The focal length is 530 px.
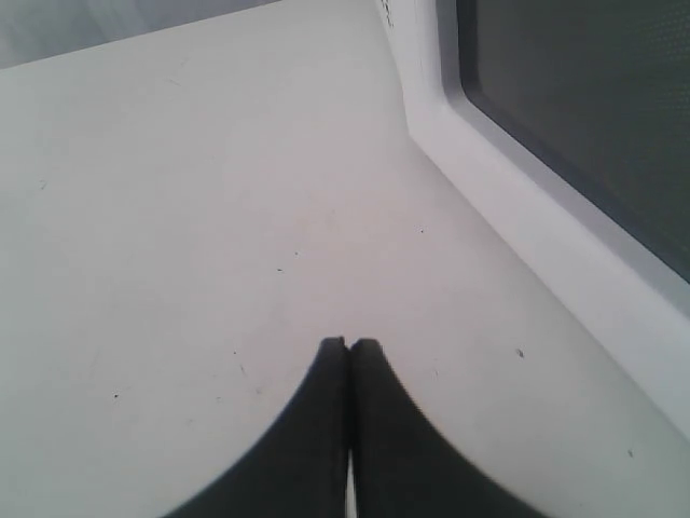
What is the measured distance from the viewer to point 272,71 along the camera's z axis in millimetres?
534

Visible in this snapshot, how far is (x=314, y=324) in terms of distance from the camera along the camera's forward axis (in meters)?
0.291

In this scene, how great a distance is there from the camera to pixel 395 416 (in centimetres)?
8.3

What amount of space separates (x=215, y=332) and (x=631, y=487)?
0.210 metres

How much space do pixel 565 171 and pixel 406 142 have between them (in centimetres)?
17.7

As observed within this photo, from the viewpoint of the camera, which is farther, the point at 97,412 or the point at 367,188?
the point at 367,188

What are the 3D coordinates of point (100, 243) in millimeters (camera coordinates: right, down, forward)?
(-173, 6, 382)

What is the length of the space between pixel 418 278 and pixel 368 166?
118mm

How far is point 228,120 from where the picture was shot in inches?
18.87

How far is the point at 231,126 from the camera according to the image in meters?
0.470

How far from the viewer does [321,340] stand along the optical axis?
281 millimetres

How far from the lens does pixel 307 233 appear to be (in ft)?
1.138

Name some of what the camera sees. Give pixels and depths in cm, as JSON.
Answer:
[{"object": "white worktop", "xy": [163, 271], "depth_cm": 34.7}]

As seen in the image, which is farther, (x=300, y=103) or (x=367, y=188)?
(x=300, y=103)

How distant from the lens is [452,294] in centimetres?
28.8

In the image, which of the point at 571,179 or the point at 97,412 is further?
the point at 97,412

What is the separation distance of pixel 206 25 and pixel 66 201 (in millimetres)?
335

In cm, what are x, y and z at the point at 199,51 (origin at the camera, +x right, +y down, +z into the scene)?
(-16.4, -21.0, 61.2)
